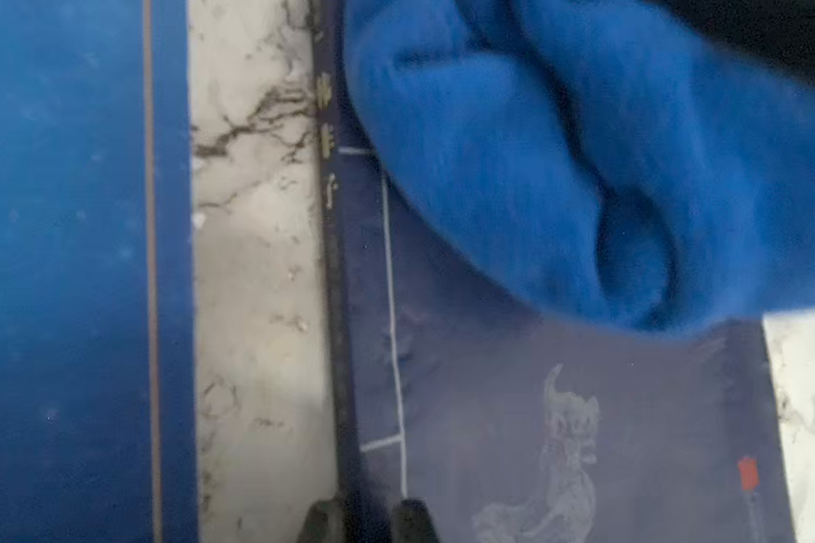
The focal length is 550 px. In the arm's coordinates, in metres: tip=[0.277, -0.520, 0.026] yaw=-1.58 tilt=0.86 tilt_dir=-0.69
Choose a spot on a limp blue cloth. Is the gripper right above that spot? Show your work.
Limp blue cloth: at (566, 118)
Going straight down, the gripper lands at: (352, 520)
Error right in the picture ≈ 0.029 m
Error up in the picture ≈ 0.066 m
Picture right, in the arm's axes = (cos(yaw), sin(yaw)) = (cos(-1.58), sin(-1.58)) = (-0.009, -1.000)
Picture up, in the arm's axes = (-sin(yaw), cos(yaw)) = (1.000, -0.009)
Move = error right * picture right + error up * picture up = 0.029 * (-0.009, -1.000) + 0.066 * (1.000, -0.009) = (0.066, -0.030) m
Goal = tip + move = (0.277, -0.520) + (0.066, -0.030) = (0.343, -0.550) m
Length of the move = sqrt(0.066^2 + (-0.030)^2) = 0.072 m
Lined up (within 0.02 m)? 0.072 >= 0.02, so no
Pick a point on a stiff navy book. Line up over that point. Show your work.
Stiff navy book: at (581, 435)
Going straight down, the gripper lands at: (352, 520)
Error right in the picture ≈ 0.062 m
Error up in the picture ≈ 0.007 m
Picture right, in the arm's axes = (cos(yaw), sin(yaw)) = (cos(-1.58), sin(-1.58)) = (-0.009, -1.000)
Picture up, in the arm's axes = (-sin(yaw), cos(yaw)) = (1.000, -0.009)
Move = error right * picture right + error up * picture up = 0.062 * (-0.009, -1.000) + 0.007 * (1.000, -0.009) = (0.006, -0.062) m
Goal = tip + move = (0.277, -0.520) + (0.006, -0.062) = (0.283, -0.582) m
Length of the move = sqrt(0.006^2 + (-0.062)^2) = 0.062 m
Lined up already (within 0.02 m)? 0.062 >= 0.02, so no
